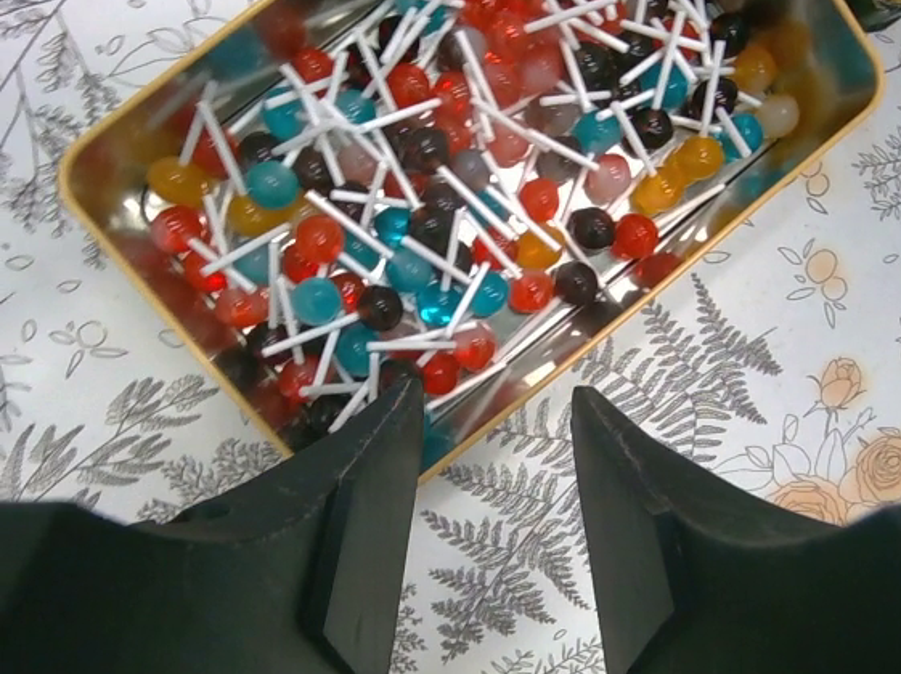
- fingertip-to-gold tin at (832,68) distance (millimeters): 137
